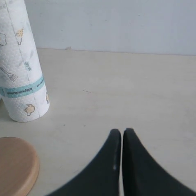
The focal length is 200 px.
The separation between the fingertips and the roll at 20,65 measures 296 mm.
